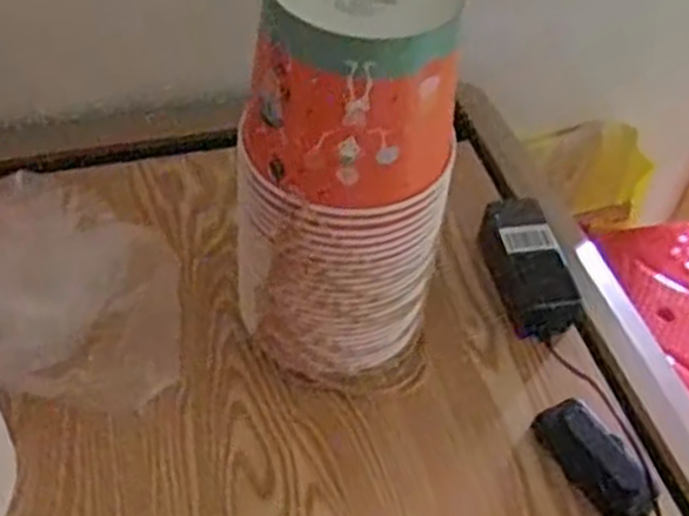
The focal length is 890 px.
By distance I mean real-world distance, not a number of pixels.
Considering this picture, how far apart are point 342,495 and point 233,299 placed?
0.209 meters

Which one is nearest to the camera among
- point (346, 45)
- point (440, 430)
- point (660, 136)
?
point (346, 45)

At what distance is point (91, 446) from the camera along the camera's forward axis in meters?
0.697

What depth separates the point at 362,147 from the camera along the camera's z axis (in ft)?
1.904

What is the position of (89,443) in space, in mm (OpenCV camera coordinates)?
(-199, 145, 697)

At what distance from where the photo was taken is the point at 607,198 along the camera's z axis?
4.085ft

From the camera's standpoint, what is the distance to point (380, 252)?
25.73 inches

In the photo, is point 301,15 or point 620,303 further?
point 620,303

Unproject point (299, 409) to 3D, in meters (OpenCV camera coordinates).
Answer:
(-0.038, 0.126, 0.742)

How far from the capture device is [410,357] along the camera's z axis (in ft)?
2.556

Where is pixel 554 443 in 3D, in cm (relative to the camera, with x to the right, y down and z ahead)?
(17.2, 15.2, 73.6)

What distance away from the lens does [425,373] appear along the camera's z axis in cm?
77.6

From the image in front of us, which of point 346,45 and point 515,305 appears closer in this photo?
point 346,45

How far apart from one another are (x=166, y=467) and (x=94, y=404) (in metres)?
0.078

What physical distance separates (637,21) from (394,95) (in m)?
0.899

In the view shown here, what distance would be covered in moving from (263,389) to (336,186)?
228 millimetres

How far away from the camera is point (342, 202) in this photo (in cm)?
61.0

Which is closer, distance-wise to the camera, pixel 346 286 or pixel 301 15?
pixel 301 15

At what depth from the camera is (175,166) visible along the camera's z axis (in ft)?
3.025

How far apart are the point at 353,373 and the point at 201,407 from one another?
0.131 m

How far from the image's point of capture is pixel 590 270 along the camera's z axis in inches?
36.00

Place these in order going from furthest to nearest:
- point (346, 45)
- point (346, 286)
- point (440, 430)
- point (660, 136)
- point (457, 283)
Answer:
point (660, 136)
point (457, 283)
point (440, 430)
point (346, 286)
point (346, 45)

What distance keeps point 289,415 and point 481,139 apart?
16.41 inches
